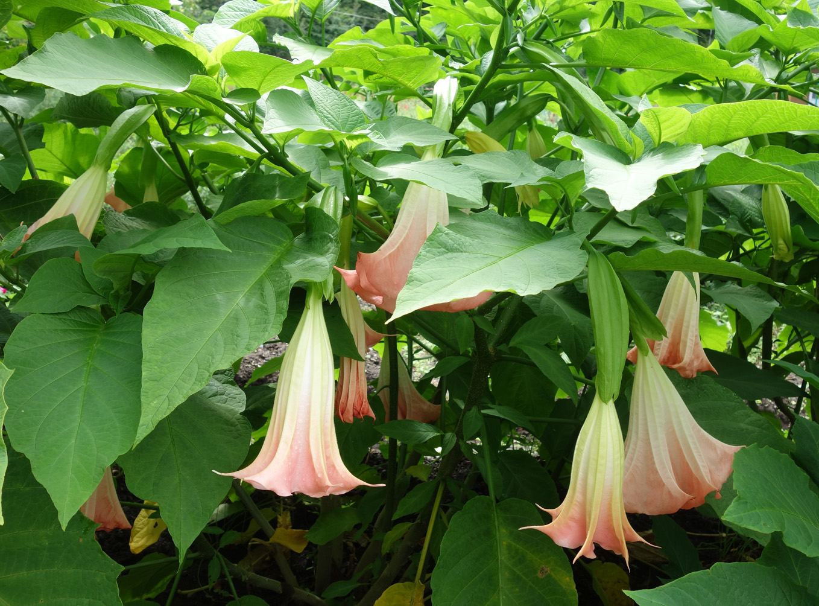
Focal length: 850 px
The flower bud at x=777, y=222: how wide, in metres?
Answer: ~0.025 meters
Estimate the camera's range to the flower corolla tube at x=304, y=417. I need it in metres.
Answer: ~0.623 meters
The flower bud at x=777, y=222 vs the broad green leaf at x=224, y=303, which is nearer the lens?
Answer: The broad green leaf
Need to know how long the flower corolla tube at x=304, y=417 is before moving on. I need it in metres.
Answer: ~0.152 meters
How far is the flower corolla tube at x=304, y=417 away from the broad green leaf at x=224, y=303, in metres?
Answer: ~0.101 meters
